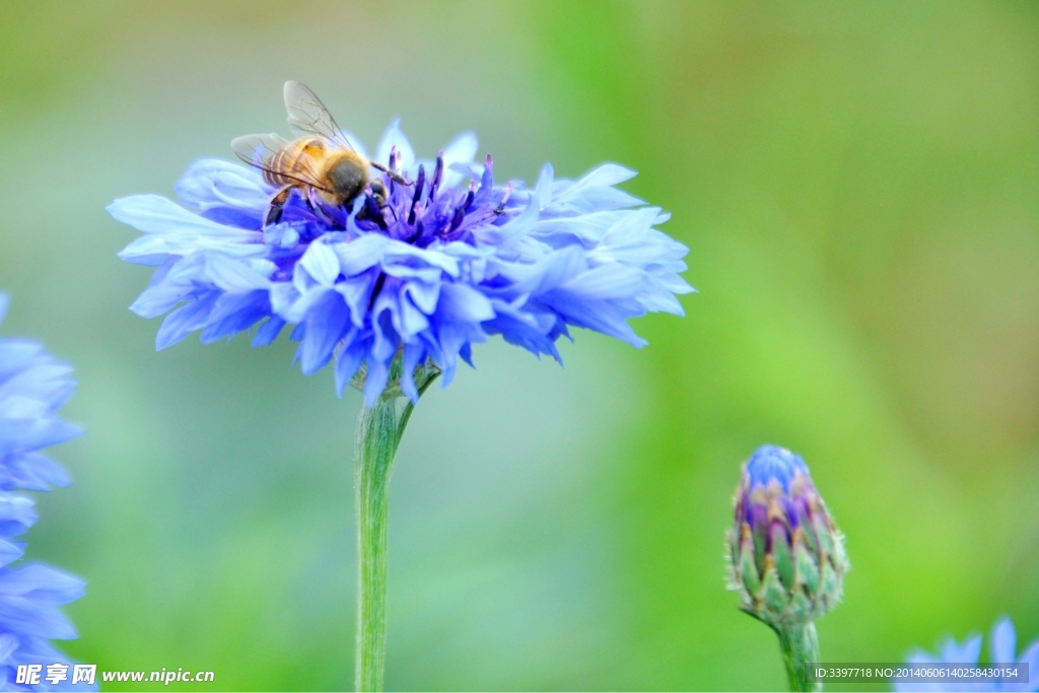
How far is the bee at (312, 159) from where the picture was taken? No need to be exact.
About 0.12 m
depth from camera for the flower bud at (784, 543)
No need to be exact.
About 0.12 m
